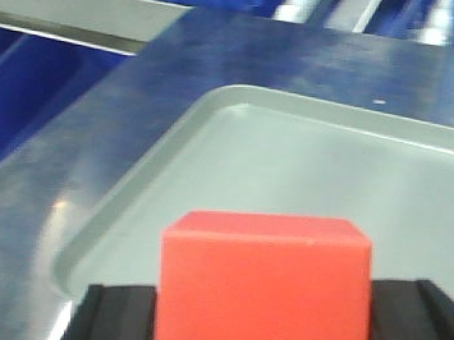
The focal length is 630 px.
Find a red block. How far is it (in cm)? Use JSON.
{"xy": [262, 330], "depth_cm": 10.1}
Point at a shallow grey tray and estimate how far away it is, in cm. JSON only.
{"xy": [413, 187], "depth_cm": 44.6}
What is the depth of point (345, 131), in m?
0.490
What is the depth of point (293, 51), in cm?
59.5
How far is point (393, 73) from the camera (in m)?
0.545
